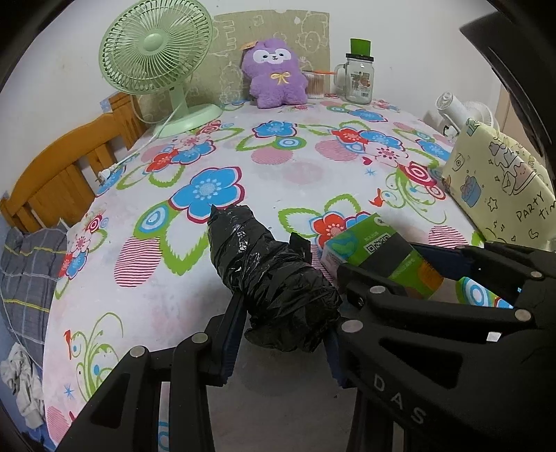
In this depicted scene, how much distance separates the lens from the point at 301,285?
0.090 m

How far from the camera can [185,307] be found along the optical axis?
0.134m

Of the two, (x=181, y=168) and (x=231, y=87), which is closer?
(x=181, y=168)

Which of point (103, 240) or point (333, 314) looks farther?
point (103, 240)

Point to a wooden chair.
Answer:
[63, 170]

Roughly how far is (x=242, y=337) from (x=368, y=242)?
0.321 ft

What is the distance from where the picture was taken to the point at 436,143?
0.298 meters

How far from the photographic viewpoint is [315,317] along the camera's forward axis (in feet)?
0.273

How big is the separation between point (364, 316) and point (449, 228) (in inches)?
6.68

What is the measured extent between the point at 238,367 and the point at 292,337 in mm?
49

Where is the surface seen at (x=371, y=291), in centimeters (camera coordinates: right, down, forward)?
(3.7, 2.0, 8.0)

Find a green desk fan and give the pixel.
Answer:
(156, 63)

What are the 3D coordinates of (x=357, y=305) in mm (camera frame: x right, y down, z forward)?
(37, 30, 97)

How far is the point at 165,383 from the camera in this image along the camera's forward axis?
0.102m

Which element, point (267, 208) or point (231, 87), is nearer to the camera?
point (267, 208)

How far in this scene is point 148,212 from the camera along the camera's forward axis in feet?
0.671

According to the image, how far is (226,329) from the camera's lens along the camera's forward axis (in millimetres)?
80

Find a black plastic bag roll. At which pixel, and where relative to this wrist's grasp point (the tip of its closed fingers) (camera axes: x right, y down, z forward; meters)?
(271, 282), offset (-0.004, -0.017, -0.032)

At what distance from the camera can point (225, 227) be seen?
5.17 inches

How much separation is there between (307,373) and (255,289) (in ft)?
0.189
